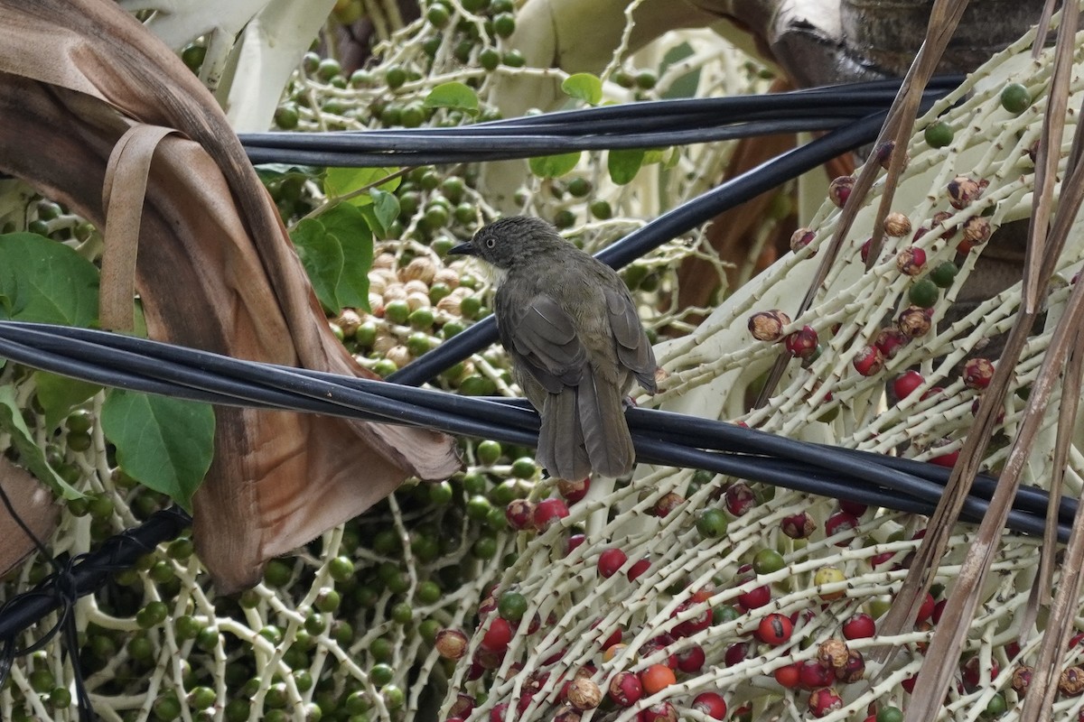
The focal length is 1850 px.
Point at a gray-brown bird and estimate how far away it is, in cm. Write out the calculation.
Pixel: (567, 345)
Edges: (521, 217), (614, 474)
Apparent size = sqrt((614 - 521)^2 + (474 - 217)^2) = 273 px
Physical size: about 18.0 cm
Depth = focal length * physical size / apparent size = 1850 * 18.0 / 273 = 122.0 cm
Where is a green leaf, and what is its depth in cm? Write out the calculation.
Pixel: (161, 440)
Edges: (107, 395), (202, 476)
Apparent size = sqrt((202 - 107)^2 + (476 - 395)^2) = 125 px
Physical size: about 7.1 cm
Depth = focal length * physical size / apparent size = 1850 * 7.1 / 125 = 105.1 cm
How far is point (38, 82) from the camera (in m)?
1.043
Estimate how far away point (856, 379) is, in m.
1.047
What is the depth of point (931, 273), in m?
1.061
